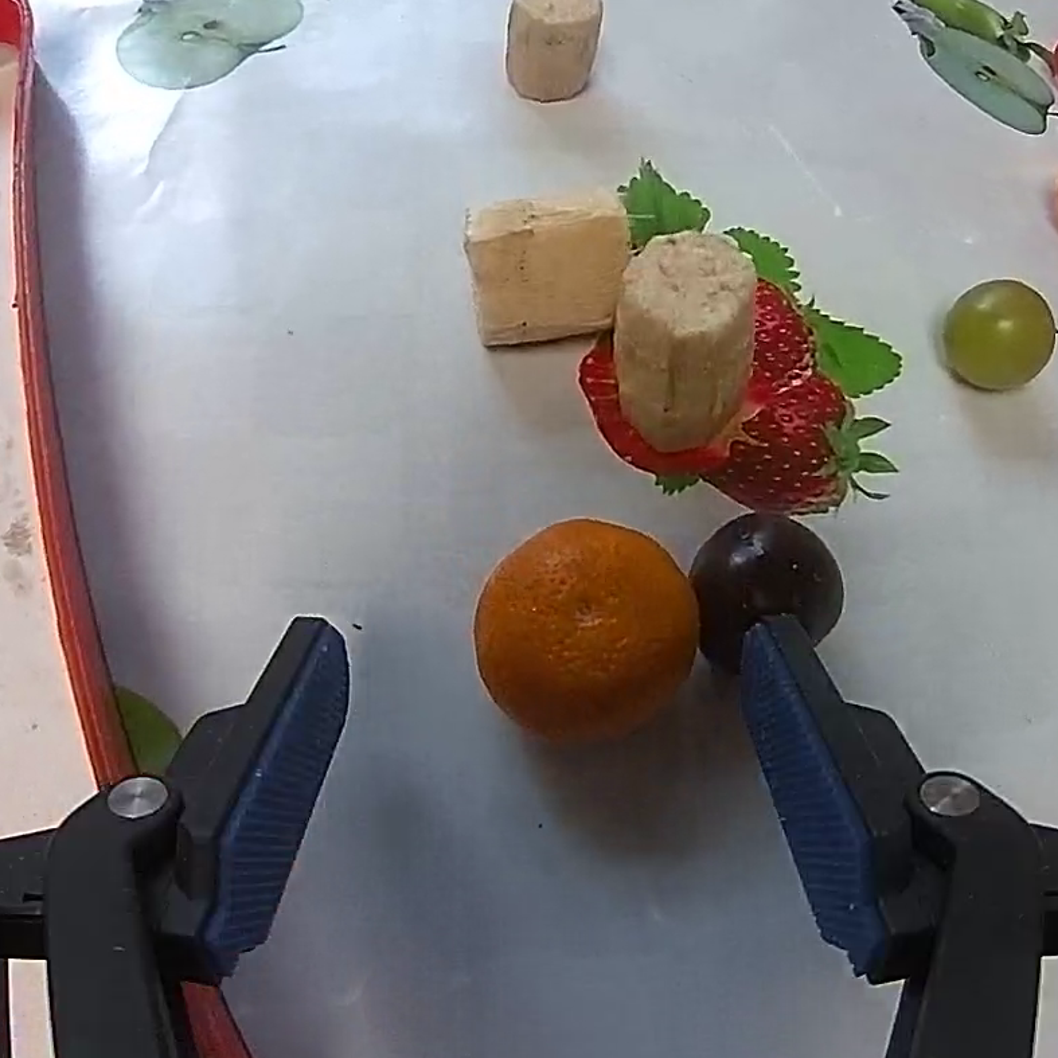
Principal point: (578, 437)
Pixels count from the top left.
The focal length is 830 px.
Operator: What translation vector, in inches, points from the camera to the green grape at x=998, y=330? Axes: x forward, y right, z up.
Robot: [6.5, 4.0, 0.8]
